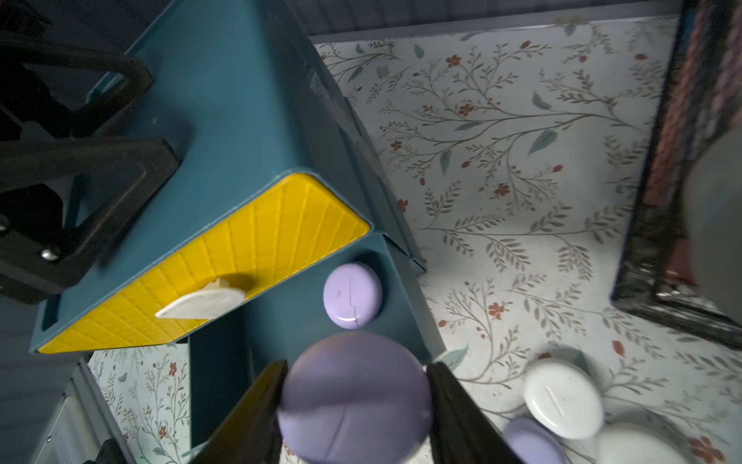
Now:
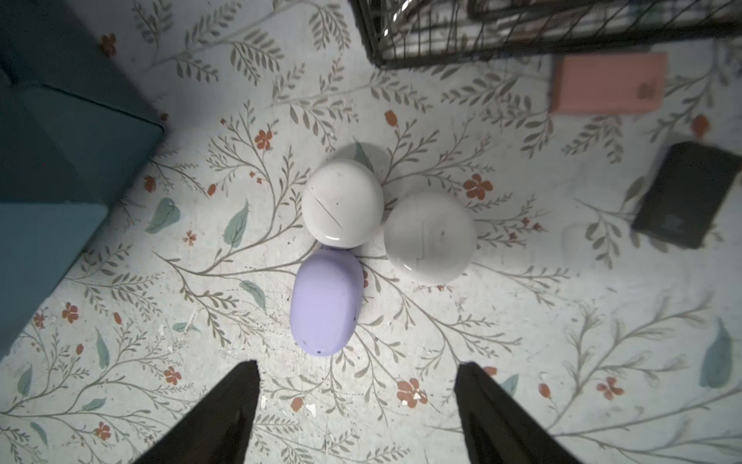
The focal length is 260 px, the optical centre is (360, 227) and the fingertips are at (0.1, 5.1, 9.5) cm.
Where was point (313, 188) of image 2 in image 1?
[543, 376]
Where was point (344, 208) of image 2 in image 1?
[570, 407]
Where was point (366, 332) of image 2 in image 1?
out of view
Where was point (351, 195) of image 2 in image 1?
[580, 401]
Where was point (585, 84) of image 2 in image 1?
out of view
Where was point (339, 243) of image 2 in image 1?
[555, 429]
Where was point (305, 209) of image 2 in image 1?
[529, 386]
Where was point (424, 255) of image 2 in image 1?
out of view
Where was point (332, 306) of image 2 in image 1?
out of view
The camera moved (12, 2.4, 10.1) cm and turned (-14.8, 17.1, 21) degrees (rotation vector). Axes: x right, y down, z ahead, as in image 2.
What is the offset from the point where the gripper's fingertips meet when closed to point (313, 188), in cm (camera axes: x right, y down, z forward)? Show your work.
In image 1: (543, 376)
Lens distortion: small
With the camera's turn undone = (543, 376) rotated by (14.8, -17.1, -21) degrees = (458, 238)
Disparity in x = 458 - 313 = 145 px
Pixels from centre = 458 - 360 = 98 px
Depth = (focal length * move right - pixels from centre * move ahead) / disparity = (260 * 12 - 98 * 10.1) / 145 = (3120 - 989.8) / 145 = 2130.2 / 145 = 14.7 cm
Right of the camera ~ -2.6 cm
Down from the camera ~ -2.0 cm
From the fingertips = (right, down, depth) - fingertips = (-2.6, -2.0, 14.7) - (0.1, 5.1, 9.5) = (-2.7, -7.1, 5.2) cm
Is that point where the fingertips would close? no
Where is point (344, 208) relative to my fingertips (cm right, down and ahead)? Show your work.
In image 1: (570, 407)
Lens distortion: small
With the camera's turn undone = (570, 407) rotated by (14.8, -17.1, -21) degrees = (479, 250)
Disparity in x = 479 - 344 = 135 px
Pixels from centre = 479 - 360 = 119 px
Depth = (focal length * move right - pixels from centre * move ahead) / disparity = (260 * 12 - 119 * 10.1) / 135 = (3120 - 1201.9) / 135 = 1918.1 / 135 = 14.2 cm
Right of the camera ~ -0.8 cm
Down from the camera ~ -0.9 cm
From the fingertips = (right, down, depth) - fingertips = (-0.8, -0.9, 14.2) - (0.1, 5.1, 9.5) = (-0.9, -6.0, 4.7) cm
Is that point where the fingertips would close? no
